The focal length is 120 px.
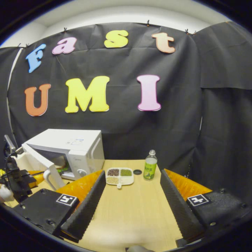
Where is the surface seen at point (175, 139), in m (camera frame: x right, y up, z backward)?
(0.394, -0.121, -0.830)

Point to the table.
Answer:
[132,217]

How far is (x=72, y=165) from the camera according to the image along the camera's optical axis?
1.401 ft

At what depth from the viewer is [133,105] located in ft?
2.617

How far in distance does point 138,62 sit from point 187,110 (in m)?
0.562

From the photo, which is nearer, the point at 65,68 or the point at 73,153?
the point at 73,153

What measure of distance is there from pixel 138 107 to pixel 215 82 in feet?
2.026

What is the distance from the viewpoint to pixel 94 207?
0.082 meters

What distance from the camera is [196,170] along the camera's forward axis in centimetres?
78.6

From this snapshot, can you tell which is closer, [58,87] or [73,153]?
[73,153]

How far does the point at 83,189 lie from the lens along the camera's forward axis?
0.094 m

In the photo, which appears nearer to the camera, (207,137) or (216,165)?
(216,165)

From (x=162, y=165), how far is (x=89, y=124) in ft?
2.367

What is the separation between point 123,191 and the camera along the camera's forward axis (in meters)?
0.466

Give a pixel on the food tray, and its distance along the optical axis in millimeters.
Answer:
(119,176), 574 millimeters

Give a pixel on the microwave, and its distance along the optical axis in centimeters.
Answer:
[69, 146], 45.7 centimeters

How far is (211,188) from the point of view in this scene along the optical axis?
553 millimetres

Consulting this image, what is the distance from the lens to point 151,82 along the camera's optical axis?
0.738 meters

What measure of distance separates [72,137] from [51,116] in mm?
440

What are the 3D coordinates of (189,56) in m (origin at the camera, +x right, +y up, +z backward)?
(0.516, 0.653, -0.643)
